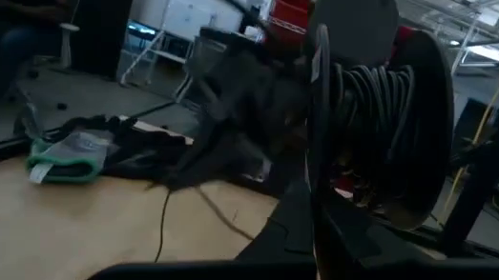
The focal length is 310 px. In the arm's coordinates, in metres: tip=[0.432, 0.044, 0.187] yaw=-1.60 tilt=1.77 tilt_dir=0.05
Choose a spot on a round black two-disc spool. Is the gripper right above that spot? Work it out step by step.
Round black two-disc spool: pixel (431, 62)
Spot straight below the gripper: (314, 193)
Gap right in the picture ≈ 0.021 m
Gap up in the picture ≈ 0.001 m
Picture right, in the arm's axes = (cos(yaw), sin(yaw)) = (cos(-1.60), sin(-1.60)) = (-0.029, -1.000)
Picture up, in the arm's axes = (-sin(yaw), cos(yaw)) = (1.000, -0.029)
Move = gap right × picture right + gap up × picture up = 0.021 × (-0.029, -1.000) + 0.001 × (1.000, -0.029) = (0.000, -0.021) m
New position = tip + move = (0.432, 0.044) + (0.000, -0.021) = (0.432, 0.023) m
Distance to move = √(0.000² + (-0.021)²) = 0.021 m
Lined up (within 0.02 m)? 0.021 ≥ 0.02, so no
